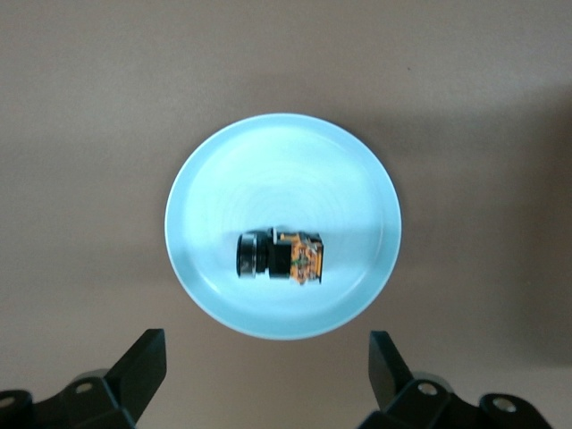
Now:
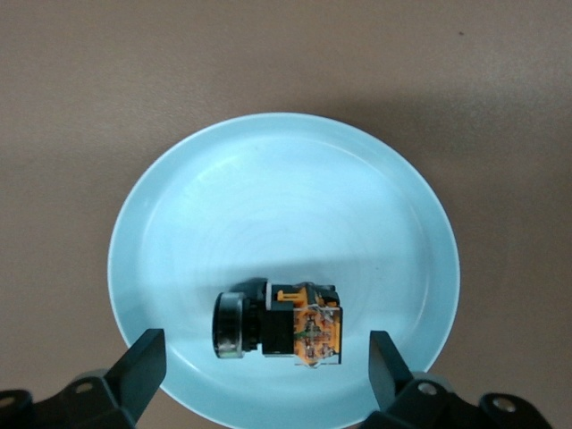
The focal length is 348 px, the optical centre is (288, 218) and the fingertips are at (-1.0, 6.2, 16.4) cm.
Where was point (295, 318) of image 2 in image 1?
[292, 250]
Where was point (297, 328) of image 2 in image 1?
[293, 257]
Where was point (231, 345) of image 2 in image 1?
[249, 267]
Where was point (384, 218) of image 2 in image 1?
[355, 189]
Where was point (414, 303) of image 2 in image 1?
[372, 248]
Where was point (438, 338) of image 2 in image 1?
[385, 273]
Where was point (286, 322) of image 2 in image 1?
[286, 253]
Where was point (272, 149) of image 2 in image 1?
[281, 138]
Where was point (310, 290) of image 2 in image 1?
[302, 235]
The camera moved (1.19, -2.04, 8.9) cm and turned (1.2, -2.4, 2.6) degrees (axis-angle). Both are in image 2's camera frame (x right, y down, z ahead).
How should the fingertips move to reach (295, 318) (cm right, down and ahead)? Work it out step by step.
Same point in image 1: (292, 250)
Lens distortion: small
Corrected for the turn = (292, 250) rotated by (-1.2, 2.4, -2.6) degrees = (308, 257)
Parallax in y = 257 − 318 = -61 px
Pixels from centre = 257 − 218 = 39 px
Depth = (focal length × move down − pixels from centre × move ahead) / parallax = (348 × (-2.04) − 39 × 8.9) / (-61) = (-709.92 − 347.1) / (-61) = -1057.02 / (-61) = 17.3 cm
Right of the camera = (x − centre x) × depth / focal length = (295 − 288) × 17.3 / 348 = 0.3 cm
Down from the camera = (y − centre y) × depth / focal length = (318 − 218) × 17.3 / 348 = 5.0 cm
From the fingertips = (right, down, depth) − fingertips = (0.3, 5.0, 17.3) − (-1.0, 6.2, 16.4) = (1.3, -1.2, 0.9) cm
Between the fingers? maybe
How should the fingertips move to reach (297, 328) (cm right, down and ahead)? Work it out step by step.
Same point in image 1: (293, 257)
Lens distortion: small
Corrected for the turn = (293, 257) rotated by (-1.2, 2.4, -2.6) degrees = (310, 264)
Parallax in y = 264 − 328 = -64 px
Pixels from centre = 264 − 218 = 46 px
Depth = (focal length × move down − pixels from centre × move ahead) / parallax = (348 × (-2.04) − 46 × 8.9) / (-64) = (-709.92 − 409.4) / (-64) = -1119.32 / (-64) = 17.5 cm
Right of the camera = (x − centre x) × depth / focal length = (297 − 288) × 17.5 / 348 = 0.5 cm
Down from the camera = (y − centre y) × depth / focal length = (328 − 218) × 17.5 / 348 = 5.5 cm
From the fingertips = (right, down, depth) − fingertips = (0.5, 5.5, 17.5) − (-1.0, 6.2, 16.4) = (1.5, -0.7, 1.1) cm
Between the fingers? maybe
